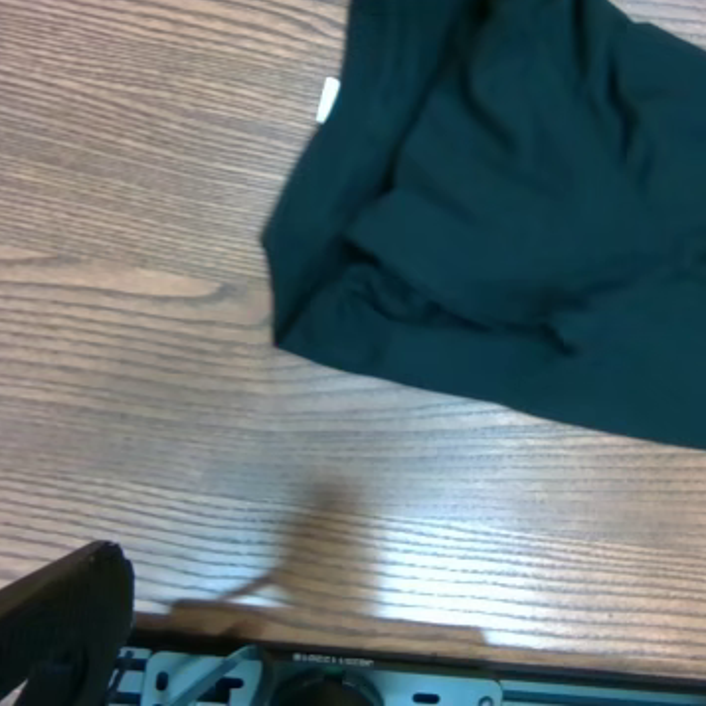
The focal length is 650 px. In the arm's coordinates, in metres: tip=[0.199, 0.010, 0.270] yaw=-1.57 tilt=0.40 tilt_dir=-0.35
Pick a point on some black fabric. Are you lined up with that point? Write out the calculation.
Black fabric: pixel (598, 242)
Going straight down, the gripper lands at: (366, 372)
Error right in the image ≈ 0.138 m
Error up in the image ≈ 0.078 m
Image right, in the arm's axes = (cos(yaw), sin(yaw)) = (cos(-1.57), sin(-1.57)) = (0.001, -1.000)
Image up, in the arm's axes = (-sin(yaw), cos(yaw)) = (1.000, 0.001)
Move = error right × image right + error up × image up = 0.138 × (0.001, -1.000) + 0.078 × (1.000, 0.001) = (0.078, -0.138) m
Target = tip + move = (0.199, 0.010) + (0.078, -0.138) = (0.277, -0.128) m
Length of the move = √(0.078² + (-0.138)²) = 0.159 m
Lined up (within 0.02 m)? 0.159 ≥ 0.02, so no
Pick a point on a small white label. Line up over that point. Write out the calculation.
Small white label: pixel (329, 82)
Going straight down, the gripper lands at: (366, 372)
Error right in the image ≈ -0.021 m
Error up in the image ≈ 0.163 m
Image right, in the arm's axes = (cos(yaw), sin(yaw)) = (cos(-1.57), sin(-1.57)) = (0.001, -1.000)
Image up, in the arm's axes = (-sin(yaw), cos(yaw)) = (1.000, 0.001)
Move = error right × image right + error up × image up = -0.021 × (0.001, -1.000) + 0.163 × (1.000, 0.001) = (0.163, 0.021) m
Target = tip + move = (0.199, 0.010) + (0.163, 0.021) = (0.362, 0.031) m
Length of the move = √(0.163² + 0.021²) = 0.164 m
Lined up to begin with (within 0.02 m)? 0.164 ≥ 0.02, so no
